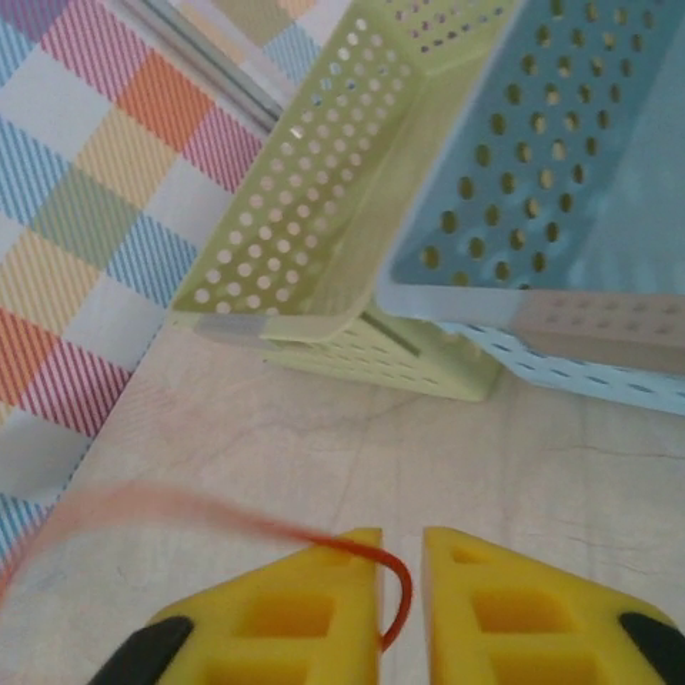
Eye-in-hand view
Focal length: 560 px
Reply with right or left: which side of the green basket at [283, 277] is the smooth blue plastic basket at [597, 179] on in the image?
right

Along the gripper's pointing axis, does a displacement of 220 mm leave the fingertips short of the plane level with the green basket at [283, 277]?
yes

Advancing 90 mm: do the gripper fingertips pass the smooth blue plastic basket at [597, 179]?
no

